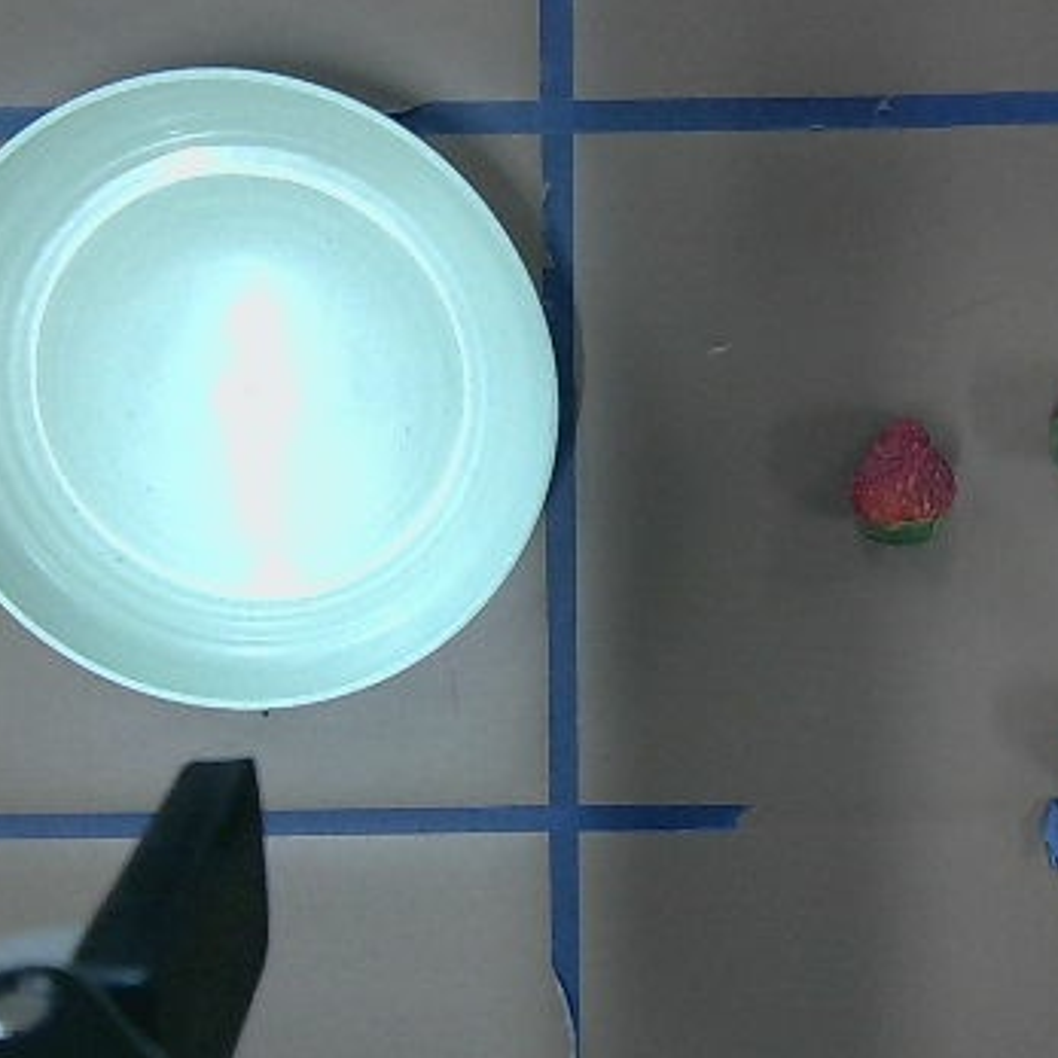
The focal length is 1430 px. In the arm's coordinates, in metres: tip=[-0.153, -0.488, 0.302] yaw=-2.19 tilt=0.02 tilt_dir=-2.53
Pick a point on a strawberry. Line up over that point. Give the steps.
Strawberry: at (904, 483)
Where the gripper would land: (621, 366)
Error right in the picture ≈ 0.085 m
Error up in the picture ≈ -0.034 m
Picture right, in the arm's axes = (cos(yaw), sin(yaw)) = (cos(-2.19), sin(-2.19)) = (-0.580, -0.814)
Picture up, in the arm's axes = (-sin(yaw), cos(yaw)) = (0.814, -0.580)
Move = error right · picture right + error up · picture up = 0.085 · (-0.580, -0.814) + (-0.034) · (0.814, -0.580) = (-0.077, -0.049) m
Target = tip + move = (-0.153, -0.488) + (-0.077, -0.049) = (-0.230, -0.537) m
Distance to move = √((-0.077)² + (-0.049)²) = 0.091 m
Already lined up (within 0.02 m)? 0.091 ≥ 0.02, so no
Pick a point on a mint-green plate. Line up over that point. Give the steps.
Mint-green plate: at (233, 358)
Where the gripper would land: (621, 366)
Error right in the picture ≈ -0.122 m
Error up in the picture ≈ 0.006 m
Picture right, in the arm's axes = (cos(yaw), sin(yaw)) = (cos(-2.19), sin(-2.19)) = (-0.580, -0.814)
Picture up, in the arm's axes = (-sin(yaw), cos(yaw)) = (0.814, -0.580)
Move = error right · picture right + error up · picture up = -0.122 · (-0.580, -0.814) + 0.006 · (0.814, -0.580) = (0.076, 0.096) m
Target = tip + move = (-0.153, -0.488) + (0.076, 0.096) = (-0.077, -0.392) m
Distance to move = √(0.076² + 0.096²) = 0.122 m
Already lined up (within 0.02 m)? 0.122 ≥ 0.02, so no
